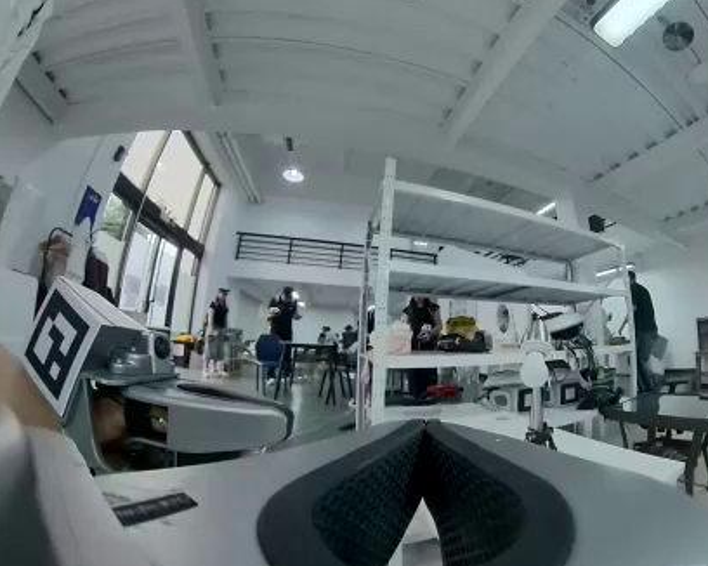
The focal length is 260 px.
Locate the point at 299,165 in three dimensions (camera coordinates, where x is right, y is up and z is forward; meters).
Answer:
(-1.344, 2.684, 5.956)

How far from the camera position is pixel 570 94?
1.235 meters

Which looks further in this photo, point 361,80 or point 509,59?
point 361,80

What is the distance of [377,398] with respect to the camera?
997 mm

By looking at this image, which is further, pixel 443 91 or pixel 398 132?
pixel 398 132

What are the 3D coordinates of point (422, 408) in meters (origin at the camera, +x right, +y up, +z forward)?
(0.389, -0.775, 1.463)

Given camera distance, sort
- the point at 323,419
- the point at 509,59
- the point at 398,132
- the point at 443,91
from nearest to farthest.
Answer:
the point at 509,59 < the point at 443,91 < the point at 398,132 < the point at 323,419

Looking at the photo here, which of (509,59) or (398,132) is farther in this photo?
(398,132)

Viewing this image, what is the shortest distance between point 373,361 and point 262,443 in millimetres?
914

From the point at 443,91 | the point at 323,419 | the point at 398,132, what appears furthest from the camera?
the point at 323,419

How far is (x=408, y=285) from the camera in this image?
156.4cm

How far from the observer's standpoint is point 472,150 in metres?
1.943

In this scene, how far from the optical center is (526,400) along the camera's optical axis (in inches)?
47.73

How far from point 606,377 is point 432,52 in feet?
8.366

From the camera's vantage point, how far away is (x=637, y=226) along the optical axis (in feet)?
6.945

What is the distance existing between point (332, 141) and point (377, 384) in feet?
5.995

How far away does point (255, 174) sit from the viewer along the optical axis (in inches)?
253.87

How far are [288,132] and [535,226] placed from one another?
6.245 feet

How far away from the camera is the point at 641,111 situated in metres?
1.038

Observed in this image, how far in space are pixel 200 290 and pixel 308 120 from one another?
17.491 ft

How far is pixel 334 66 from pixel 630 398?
310.5 centimetres

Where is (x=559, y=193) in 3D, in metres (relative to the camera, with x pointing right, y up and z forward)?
(2.015, 0.945, 2.021)

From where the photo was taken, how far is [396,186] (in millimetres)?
1199
